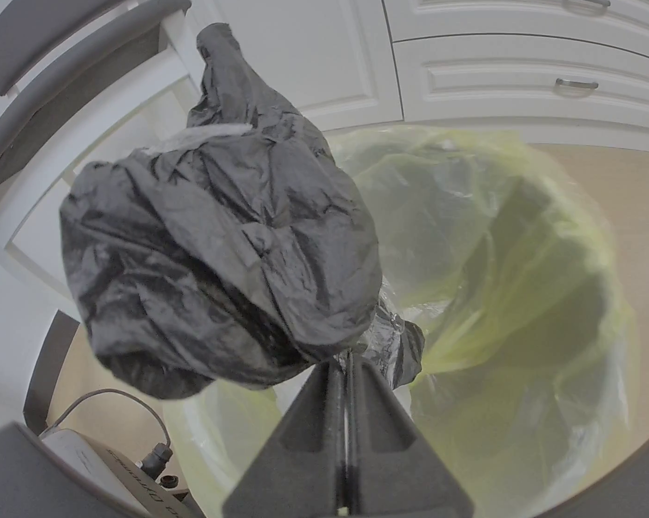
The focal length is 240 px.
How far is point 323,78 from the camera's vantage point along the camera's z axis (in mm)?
441

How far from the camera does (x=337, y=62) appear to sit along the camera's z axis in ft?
1.329

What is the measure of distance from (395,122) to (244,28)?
15.97 inches

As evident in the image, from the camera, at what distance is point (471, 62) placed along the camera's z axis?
0.325 meters

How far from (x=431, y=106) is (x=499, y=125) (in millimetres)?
172

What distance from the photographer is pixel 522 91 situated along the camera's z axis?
1.079 feet

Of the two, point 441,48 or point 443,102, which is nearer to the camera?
point 441,48

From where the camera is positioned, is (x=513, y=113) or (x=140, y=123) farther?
(x=140, y=123)

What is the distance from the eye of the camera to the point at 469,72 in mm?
342

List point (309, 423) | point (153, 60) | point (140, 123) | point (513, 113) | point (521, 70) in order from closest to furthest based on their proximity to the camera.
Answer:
point (309, 423) < point (153, 60) < point (521, 70) < point (513, 113) < point (140, 123)

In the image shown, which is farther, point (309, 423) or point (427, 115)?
point (427, 115)

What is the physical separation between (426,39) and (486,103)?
0.190 metres

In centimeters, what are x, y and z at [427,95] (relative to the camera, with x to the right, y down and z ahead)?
(21.9, -34.6, 41.4)

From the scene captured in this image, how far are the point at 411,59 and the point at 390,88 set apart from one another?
0.079m

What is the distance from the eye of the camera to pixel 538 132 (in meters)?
0.387

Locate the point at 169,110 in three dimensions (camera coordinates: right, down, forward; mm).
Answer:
(-488, -441, 585)

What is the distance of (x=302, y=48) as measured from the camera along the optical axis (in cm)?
39.2

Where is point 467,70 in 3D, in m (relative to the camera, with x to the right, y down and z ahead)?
(0.283, -0.369, 0.341)

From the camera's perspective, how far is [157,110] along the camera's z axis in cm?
59.1

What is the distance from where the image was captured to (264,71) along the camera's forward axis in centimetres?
44.9

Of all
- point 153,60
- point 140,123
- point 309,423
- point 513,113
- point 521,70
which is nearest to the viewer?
point 309,423

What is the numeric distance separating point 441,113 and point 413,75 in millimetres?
110

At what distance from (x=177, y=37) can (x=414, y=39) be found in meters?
0.410
